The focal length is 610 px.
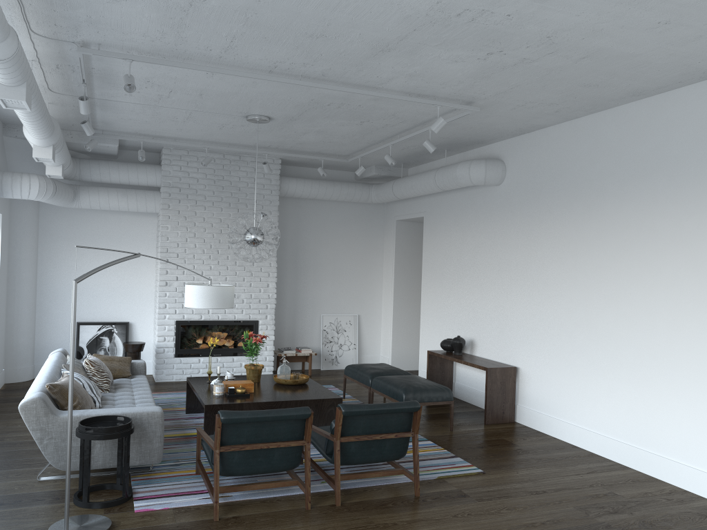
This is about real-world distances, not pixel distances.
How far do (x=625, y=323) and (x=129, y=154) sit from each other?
6.85 meters

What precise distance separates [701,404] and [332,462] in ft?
9.45

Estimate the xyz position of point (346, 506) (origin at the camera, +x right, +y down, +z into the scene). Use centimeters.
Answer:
(-5, 168, 426)

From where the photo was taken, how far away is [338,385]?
8567 mm

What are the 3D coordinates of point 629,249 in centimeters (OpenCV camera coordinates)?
(245, -14, 544)

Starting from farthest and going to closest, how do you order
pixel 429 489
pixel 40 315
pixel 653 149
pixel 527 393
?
pixel 40 315 > pixel 527 393 > pixel 653 149 > pixel 429 489

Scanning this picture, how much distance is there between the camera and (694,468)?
4.76 m

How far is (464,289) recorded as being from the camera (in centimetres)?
793

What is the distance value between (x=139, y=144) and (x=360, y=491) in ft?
19.0

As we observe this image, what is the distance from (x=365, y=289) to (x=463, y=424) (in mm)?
3895

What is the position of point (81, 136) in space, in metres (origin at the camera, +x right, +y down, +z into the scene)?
(-3.36, -1.58, 7.58)

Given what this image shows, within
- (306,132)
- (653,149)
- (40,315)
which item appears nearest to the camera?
(653,149)

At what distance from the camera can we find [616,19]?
3711 mm

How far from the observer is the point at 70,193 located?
7882 mm

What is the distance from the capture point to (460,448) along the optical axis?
5.73m

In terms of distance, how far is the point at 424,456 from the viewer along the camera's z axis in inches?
214

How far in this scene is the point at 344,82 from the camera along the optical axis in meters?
5.17

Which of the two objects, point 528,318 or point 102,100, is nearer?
point 102,100

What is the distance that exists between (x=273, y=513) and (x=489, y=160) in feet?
15.5

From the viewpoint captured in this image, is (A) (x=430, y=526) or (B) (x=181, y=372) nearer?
(A) (x=430, y=526)

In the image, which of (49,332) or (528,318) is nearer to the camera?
(528,318)

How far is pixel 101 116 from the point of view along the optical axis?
6.71 meters

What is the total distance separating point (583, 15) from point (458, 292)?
476 cm
